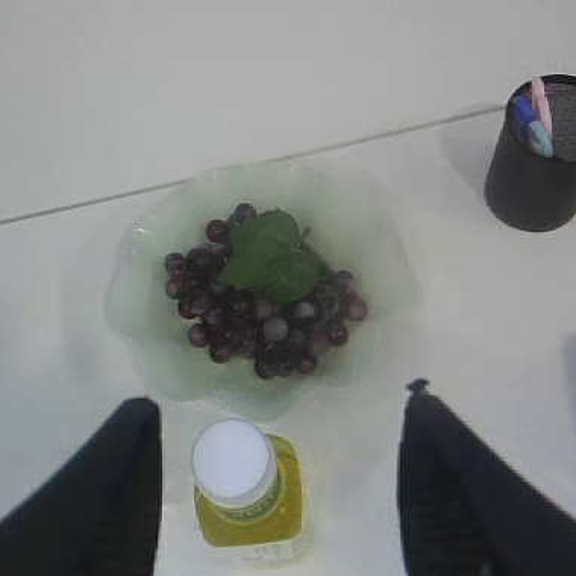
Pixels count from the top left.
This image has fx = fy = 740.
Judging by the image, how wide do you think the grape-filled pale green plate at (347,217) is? 23.3 centimetres
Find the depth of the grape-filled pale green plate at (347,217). 60.5 centimetres
